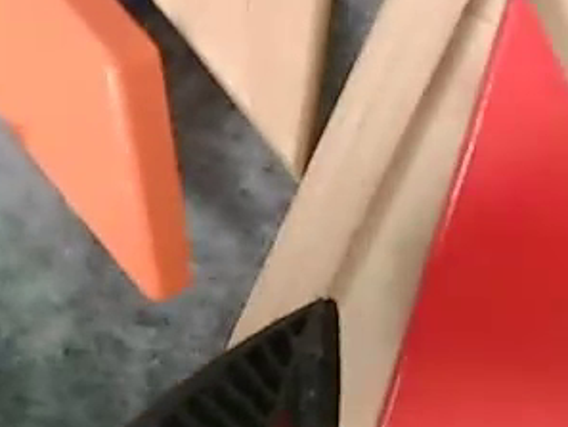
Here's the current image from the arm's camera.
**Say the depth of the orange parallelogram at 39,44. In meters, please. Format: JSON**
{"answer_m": 0.125}

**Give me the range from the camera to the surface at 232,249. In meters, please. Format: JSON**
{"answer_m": 0.141}

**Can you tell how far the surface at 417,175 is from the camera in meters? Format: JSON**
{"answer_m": 0.130}

